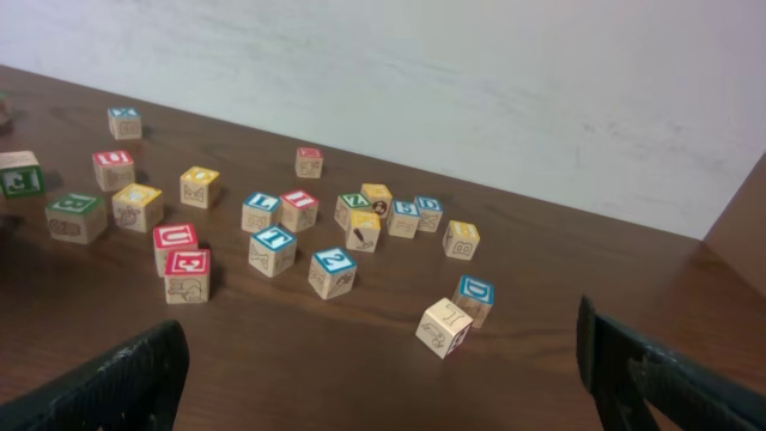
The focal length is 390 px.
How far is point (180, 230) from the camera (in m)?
0.32
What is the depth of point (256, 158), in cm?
53.0
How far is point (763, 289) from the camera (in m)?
0.56
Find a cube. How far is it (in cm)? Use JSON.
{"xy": [445, 322], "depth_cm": 30.7}
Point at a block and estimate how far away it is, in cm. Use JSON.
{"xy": [333, 265], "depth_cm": 33.3}
